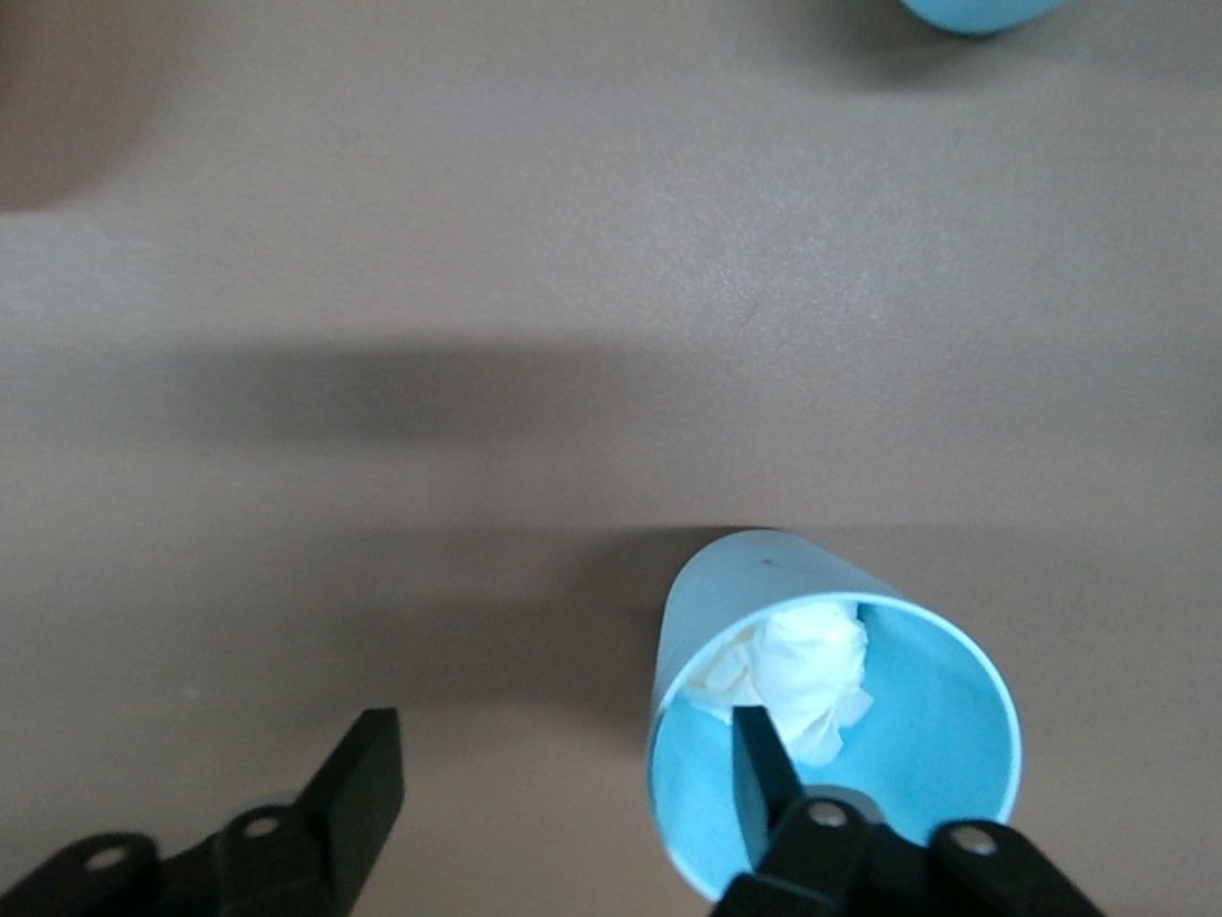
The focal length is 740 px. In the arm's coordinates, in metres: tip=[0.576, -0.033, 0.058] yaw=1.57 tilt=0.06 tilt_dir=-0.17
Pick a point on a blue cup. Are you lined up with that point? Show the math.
Blue cup: at (936, 749)
Going straight down, the gripper lands at: (579, 621)
Offset right in the image: about 0.085 m
Offset up in the image: about -0.009 m
Image right, in the arm's axes = (cos(yaw), sin(yaw)) = (cos(1.57), sin(1.57)) = (0.001, 1.000)
Image up, in the arm's axes = (-sin(yaw), cos(yaw)) = (-1.000, 0.001)
Move = offset right * image right + offset up * image up = 0.085 * (0.001, 1.000) + (-0.009) * (-1.000, 0.001) = (0.009, 0.085) m
Target = tip + move = (0.576, -0.033) + (0.009, 0.085) = (0.585, 0.052) m
Length of the move = sqrt(0.009^2 + 0.085^2) = 0.085 m
Lined up (within 0.02 m)? 0.085 >= 0.02, so no
